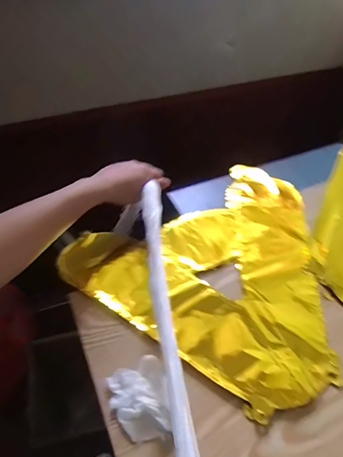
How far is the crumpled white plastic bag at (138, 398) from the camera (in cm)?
36.3
